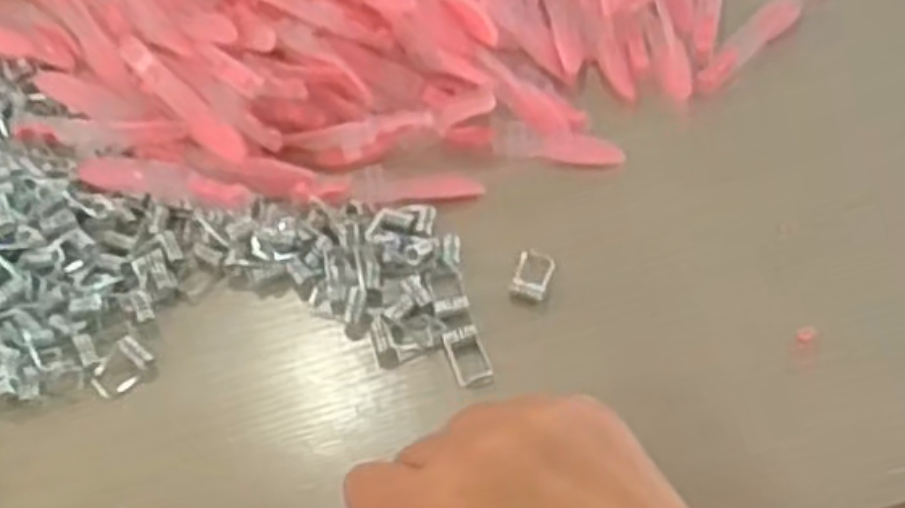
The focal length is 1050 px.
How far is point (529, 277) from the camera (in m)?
0.41
